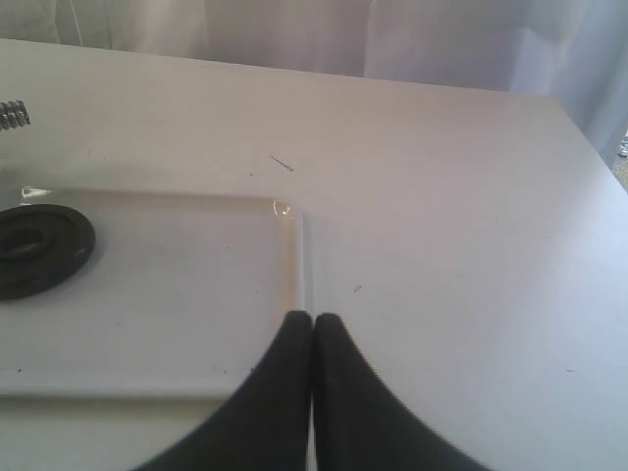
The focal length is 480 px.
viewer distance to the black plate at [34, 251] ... 35 cm
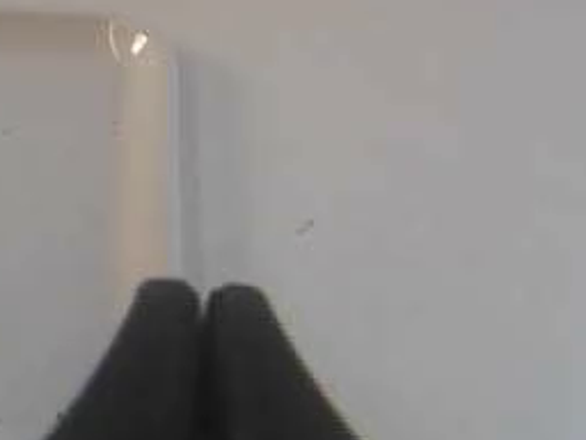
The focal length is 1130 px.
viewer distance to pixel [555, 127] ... 40 cm
